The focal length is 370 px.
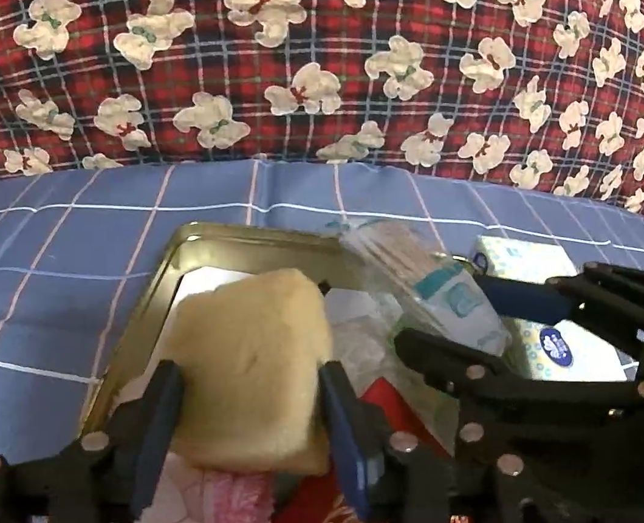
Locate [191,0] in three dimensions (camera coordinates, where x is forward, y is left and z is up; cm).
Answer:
(25.2, 10.0, 23.2)

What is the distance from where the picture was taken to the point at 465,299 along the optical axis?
0.16 m

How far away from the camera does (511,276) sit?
0.23m

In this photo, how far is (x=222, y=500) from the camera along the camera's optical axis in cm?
9.3

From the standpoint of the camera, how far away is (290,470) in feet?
0.33

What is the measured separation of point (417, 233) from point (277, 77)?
0.648 feet

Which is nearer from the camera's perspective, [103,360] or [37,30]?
[103,360]

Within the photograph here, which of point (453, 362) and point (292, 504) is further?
point (453, 362)

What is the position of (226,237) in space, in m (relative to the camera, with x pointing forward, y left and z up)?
(0.230, 0.060, 0.015)

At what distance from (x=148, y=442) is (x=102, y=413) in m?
0.08

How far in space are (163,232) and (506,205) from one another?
0.39 metres

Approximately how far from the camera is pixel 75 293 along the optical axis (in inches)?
8.91

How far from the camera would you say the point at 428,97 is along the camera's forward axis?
0.37 m

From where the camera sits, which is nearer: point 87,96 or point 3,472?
point 3,472

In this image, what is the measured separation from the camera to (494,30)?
0.32 metres

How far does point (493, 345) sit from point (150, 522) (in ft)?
0.49

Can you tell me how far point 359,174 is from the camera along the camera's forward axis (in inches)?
15.74
